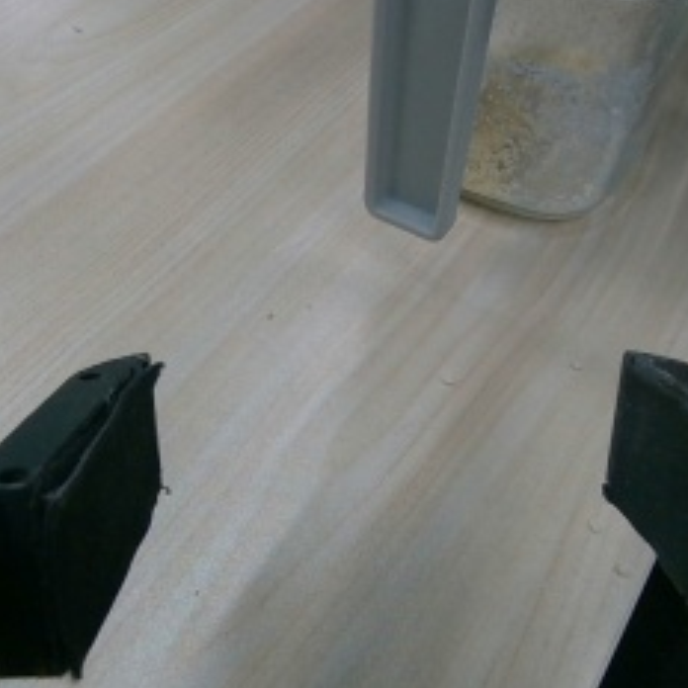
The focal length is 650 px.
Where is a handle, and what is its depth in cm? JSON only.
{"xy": [434, 22], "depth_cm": 12.0}
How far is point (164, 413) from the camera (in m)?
0.157
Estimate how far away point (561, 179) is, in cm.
17.2
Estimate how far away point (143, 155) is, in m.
0.210
